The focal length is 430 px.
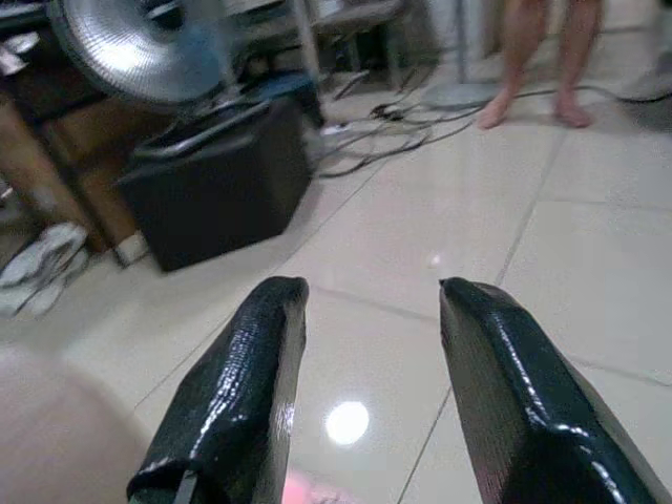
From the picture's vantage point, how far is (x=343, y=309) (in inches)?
36.36

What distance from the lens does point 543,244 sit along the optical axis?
96.4 cm

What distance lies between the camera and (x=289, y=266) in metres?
1.072

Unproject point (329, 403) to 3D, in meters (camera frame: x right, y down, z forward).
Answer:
(-0.019, 0.272, 0.760)

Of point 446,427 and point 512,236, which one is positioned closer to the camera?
point 446,427

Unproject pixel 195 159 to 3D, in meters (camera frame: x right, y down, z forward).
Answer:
(-0.342, -0.218, 1.014)

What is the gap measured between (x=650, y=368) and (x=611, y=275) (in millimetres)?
214

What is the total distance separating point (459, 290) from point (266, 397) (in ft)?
0.155

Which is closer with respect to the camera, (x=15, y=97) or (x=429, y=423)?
(x=429, y=423)

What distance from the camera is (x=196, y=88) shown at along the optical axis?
106.7cm

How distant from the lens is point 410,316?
2.880 feet

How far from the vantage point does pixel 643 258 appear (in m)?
0.881

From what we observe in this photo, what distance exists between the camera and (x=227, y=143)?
1.037 meters

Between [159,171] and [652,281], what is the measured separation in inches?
42.69

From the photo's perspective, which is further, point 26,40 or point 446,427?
point 26,40

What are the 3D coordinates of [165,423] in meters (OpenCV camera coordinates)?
(-0.025, 0.025, 0.061)

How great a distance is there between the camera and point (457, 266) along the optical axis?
0.963 metres

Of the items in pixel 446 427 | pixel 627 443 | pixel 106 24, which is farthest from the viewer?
pixel 106 24

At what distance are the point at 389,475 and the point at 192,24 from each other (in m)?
1.072

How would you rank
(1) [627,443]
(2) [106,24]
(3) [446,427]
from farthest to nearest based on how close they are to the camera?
1. (2) [106,24]
2. (3) [446,427]
3. (1) [627,443]

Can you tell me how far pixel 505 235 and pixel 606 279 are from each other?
0.230 metres

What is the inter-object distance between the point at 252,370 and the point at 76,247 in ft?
4.632

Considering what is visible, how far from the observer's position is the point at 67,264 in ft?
4.069
